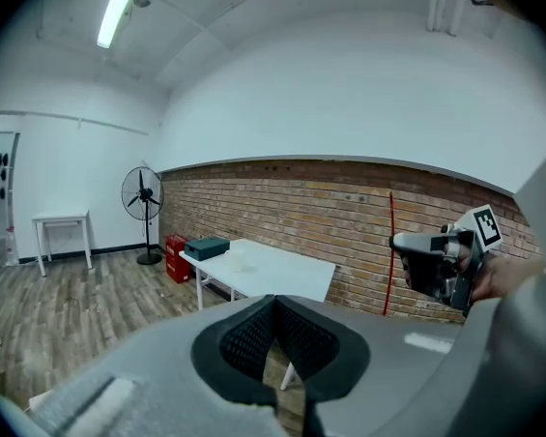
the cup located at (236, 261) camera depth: 0.654 metres
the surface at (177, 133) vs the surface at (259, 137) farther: The surface at (177, 133)
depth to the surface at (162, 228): 2.252 metres
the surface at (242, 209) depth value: 1.299 metres
